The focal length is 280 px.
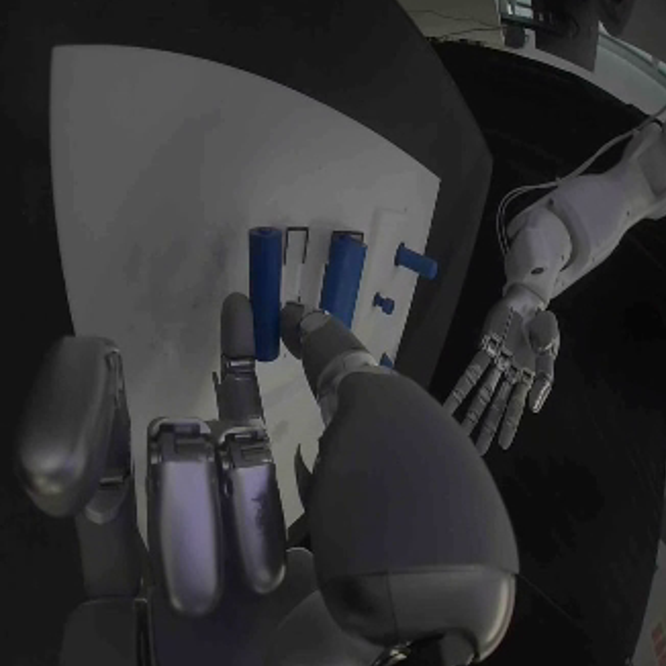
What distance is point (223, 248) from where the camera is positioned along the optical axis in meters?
0.136

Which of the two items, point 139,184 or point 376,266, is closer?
point 139,184

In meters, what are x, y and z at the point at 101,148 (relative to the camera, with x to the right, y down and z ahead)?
(-0.084, -0.063, 0.074)

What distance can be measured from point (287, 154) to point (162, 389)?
12.8 cm

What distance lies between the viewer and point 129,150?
84 mm

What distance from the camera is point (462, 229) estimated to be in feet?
1.681

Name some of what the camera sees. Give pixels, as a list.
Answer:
- slim blue bar [266, 276]

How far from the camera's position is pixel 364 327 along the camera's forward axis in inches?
11.47

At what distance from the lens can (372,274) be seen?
268 millimetres

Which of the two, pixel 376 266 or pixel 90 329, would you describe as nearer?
pixel 90 329

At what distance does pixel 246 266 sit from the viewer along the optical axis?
5.93 inches

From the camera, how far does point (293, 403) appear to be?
0.221 metres

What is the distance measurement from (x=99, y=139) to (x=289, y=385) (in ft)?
0.580

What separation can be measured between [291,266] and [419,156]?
20.8 cm

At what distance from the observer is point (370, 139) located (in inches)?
8.22

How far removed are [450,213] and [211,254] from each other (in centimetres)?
40.2

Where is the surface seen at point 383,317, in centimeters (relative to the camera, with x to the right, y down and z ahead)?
(5.8, -1.5, 32.0)

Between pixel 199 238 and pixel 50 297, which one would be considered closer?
pixel 50 297
